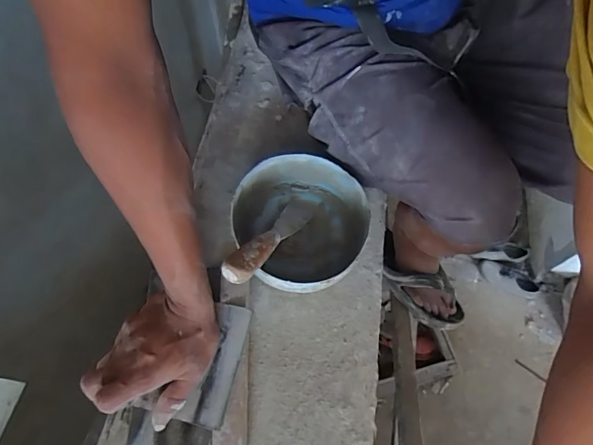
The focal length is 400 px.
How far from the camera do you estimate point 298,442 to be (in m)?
0.404

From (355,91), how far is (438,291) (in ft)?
1.668

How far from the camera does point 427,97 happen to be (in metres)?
0.440

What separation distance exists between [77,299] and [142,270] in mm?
232

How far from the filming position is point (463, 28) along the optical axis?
48.3 cm

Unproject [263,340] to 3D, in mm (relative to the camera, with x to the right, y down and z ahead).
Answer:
(-37, 131, 447)

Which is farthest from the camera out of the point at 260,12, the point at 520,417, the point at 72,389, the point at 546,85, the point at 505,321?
the point at 505,321

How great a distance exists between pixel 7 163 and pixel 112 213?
1.068 feet

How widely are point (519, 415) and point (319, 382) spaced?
1.620 m

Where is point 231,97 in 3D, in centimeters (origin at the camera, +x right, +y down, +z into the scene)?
(-9.9, -18.8, 60.8)

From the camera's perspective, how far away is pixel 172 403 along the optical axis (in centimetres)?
38.3

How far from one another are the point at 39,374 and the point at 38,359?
0.043 m

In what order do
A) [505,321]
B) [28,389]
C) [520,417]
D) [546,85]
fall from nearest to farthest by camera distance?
[546,85] → [28,389] → [520,417] → [505,321]

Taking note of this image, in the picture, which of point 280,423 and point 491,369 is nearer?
point 280,423

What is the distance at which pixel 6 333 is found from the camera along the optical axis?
887 mm

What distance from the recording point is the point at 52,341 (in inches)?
40.95

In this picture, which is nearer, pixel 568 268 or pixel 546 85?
pixel 546 85

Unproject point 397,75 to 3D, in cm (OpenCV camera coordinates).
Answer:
(11.4, -16.5, 45.5)

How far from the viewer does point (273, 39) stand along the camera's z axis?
0.526 m

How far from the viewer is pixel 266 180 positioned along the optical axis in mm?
523

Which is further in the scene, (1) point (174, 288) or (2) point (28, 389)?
(2) point (28, 389)

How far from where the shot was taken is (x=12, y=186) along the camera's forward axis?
32.46 inches

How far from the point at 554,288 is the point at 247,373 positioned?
6.241 feet
